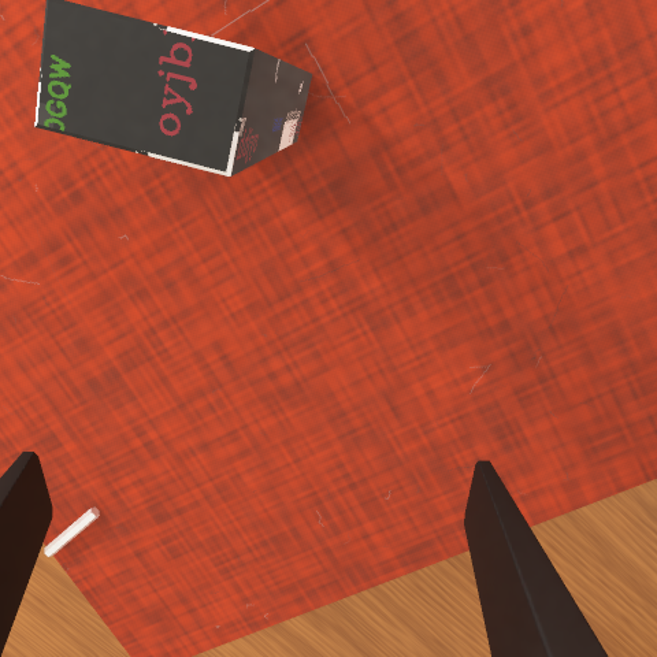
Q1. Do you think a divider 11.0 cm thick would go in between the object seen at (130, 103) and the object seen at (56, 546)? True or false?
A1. True.

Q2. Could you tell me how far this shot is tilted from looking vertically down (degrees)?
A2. 19

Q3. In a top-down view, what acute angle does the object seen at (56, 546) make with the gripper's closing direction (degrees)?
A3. 44

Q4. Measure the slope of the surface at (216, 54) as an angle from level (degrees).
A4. 0

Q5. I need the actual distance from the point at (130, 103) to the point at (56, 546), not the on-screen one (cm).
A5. 24.7

